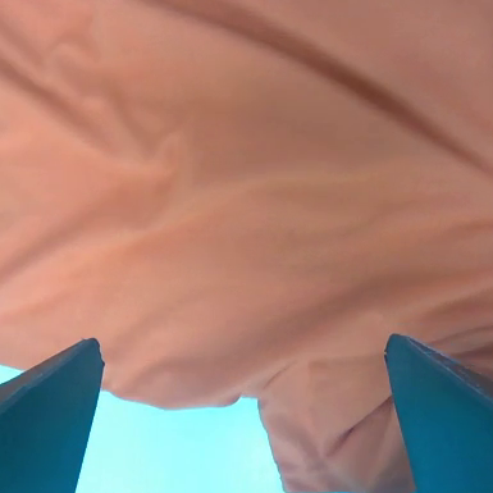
lateral correction for the cloth at 238,181 (centimeters; use signs: + is right) = -0.3
lens-to-cloth at 238,181 distance (centimeters) = 27.6
